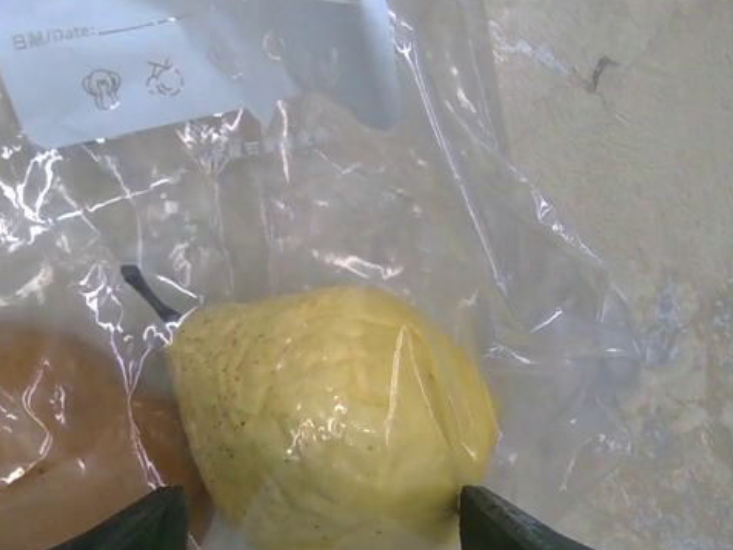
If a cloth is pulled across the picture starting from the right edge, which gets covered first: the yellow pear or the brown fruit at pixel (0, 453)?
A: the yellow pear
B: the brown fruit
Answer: A: the yellow pear
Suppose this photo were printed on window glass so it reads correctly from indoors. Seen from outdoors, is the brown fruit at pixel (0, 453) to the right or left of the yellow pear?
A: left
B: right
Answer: B: right
